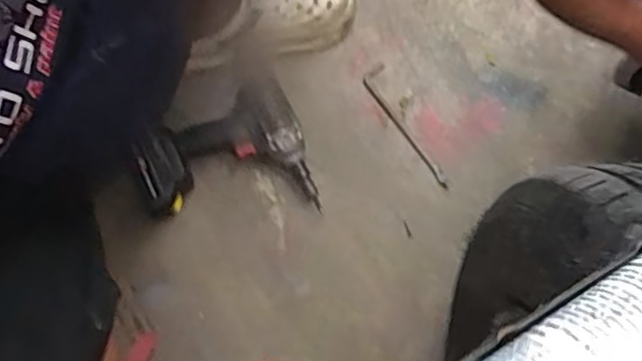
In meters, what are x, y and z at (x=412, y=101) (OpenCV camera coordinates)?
(0.130, -0.114, 0.890)

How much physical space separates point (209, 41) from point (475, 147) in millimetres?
399

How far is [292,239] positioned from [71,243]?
0.38 metres

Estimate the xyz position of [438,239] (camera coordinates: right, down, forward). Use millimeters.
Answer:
(161, 81, 850)

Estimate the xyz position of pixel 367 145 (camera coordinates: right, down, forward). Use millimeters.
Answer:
(66, -50, 883)

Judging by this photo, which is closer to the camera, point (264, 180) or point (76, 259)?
point (76, 259)

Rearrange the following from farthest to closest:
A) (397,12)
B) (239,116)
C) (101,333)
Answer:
(397,12) > (239,116) > (101,333)

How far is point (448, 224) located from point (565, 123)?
0.22 meters

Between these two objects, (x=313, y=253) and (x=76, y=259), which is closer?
(x=76, y=259)

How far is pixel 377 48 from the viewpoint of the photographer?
2.956ft

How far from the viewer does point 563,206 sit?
42.5cm

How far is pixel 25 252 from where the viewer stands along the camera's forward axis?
503mm

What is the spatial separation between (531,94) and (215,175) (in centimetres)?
46.3

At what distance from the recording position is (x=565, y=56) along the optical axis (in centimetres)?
89.3

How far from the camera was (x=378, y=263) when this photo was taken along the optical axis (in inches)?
33.26

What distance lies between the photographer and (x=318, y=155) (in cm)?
88.0

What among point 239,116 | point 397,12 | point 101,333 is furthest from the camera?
point 397,12

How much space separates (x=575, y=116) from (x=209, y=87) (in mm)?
515

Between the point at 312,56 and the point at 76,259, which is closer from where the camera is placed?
the point at 76,259

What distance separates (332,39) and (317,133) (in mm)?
138

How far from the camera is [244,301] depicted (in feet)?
2.75

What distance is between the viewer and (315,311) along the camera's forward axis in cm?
83.4

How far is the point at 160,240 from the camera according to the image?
2.795ft
